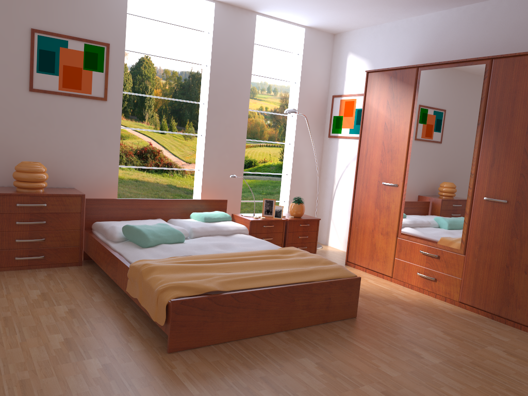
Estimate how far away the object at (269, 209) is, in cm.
475.4
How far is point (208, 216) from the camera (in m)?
4.41
